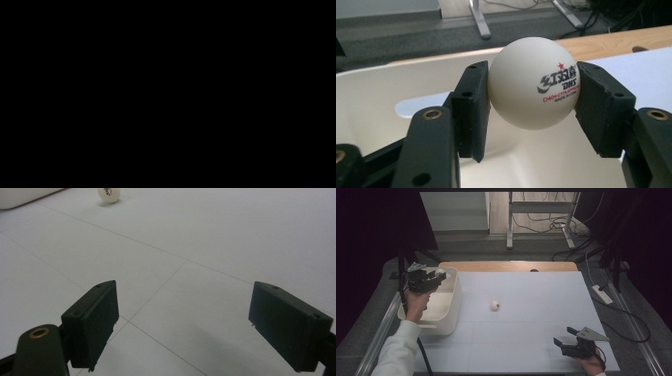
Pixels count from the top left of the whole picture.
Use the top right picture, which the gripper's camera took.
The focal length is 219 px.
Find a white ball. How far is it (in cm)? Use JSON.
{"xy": [533, 84], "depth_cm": 9.6}
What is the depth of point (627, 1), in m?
1.63
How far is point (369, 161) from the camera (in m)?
0.07
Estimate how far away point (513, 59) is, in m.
0.10
